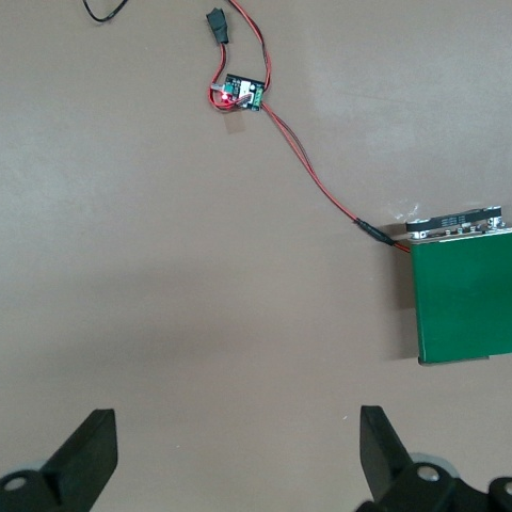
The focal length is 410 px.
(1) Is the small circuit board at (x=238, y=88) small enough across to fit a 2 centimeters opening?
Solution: No
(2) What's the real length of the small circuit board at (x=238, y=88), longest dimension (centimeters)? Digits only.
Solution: 5.0
